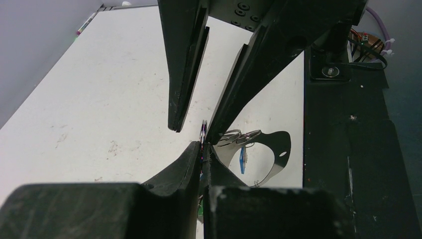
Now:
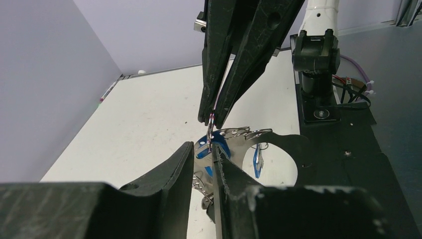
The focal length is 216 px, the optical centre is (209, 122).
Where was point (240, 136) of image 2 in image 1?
moved
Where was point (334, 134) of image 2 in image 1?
[341, 95]
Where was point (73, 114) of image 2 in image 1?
[44, 46]
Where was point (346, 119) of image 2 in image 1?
[357, 80]
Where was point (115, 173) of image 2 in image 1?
[94, 118]
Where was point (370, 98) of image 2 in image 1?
[387, 59]
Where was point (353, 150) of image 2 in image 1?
[359, 114]
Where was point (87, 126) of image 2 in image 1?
[61, 62]
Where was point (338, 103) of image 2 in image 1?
[350, 61]
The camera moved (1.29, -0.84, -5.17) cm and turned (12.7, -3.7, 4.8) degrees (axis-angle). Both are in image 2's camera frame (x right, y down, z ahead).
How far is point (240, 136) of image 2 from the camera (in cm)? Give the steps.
In image 1: it moved, so can't triangulate
Estimated depth ≈ 16.2 cm
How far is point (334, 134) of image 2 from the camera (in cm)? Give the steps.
In image 1: (341, 95)
Lens distortion: small
Corrected for the turn = (341, 95) rotated by (-12.7, 3.7, -4.8) degrees = (359, 131)
Disparity in x = 359 - 334 = 25 px
Pixels from centre = 359 - 209 = 150 px
Depth = (focal length · move right - pixels from centre · move ahead) / disparity = (216 · 1.29 - 150 · (-5.17)) / 25 = (278.64 - (-775.5)) / 25 = 1054.14 / 25 = 42.2 cm
